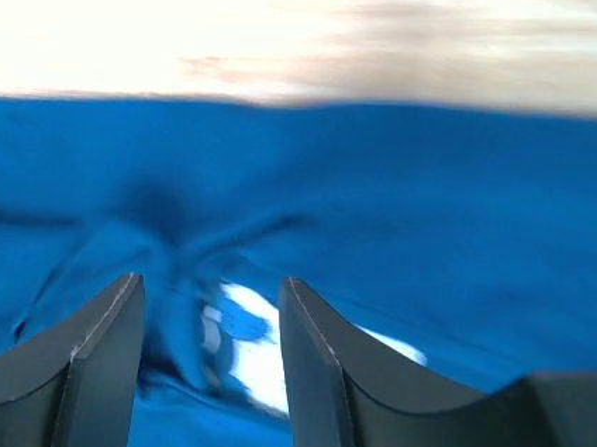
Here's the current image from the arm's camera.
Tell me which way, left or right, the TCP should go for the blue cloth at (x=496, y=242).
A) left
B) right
B
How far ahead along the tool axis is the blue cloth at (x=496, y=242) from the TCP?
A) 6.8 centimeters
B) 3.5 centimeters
B
